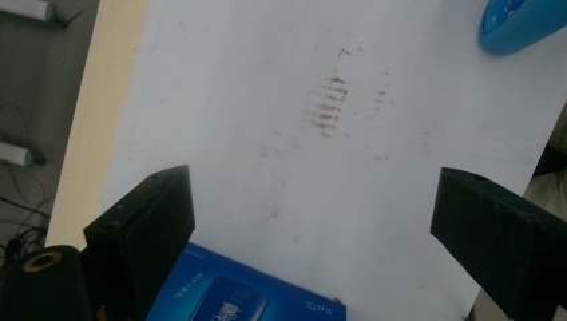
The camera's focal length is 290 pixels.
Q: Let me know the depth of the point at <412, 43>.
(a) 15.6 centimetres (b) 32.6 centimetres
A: (b)
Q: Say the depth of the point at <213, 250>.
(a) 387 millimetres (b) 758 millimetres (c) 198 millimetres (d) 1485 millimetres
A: (a)
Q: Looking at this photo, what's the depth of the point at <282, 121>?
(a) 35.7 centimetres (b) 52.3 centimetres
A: (a)
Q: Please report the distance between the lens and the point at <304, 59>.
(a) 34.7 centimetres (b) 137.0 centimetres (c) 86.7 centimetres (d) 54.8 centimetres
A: (a)
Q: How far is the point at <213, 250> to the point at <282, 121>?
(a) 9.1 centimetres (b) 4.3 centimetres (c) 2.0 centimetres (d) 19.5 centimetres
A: (d)
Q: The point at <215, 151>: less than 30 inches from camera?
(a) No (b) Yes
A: (b)
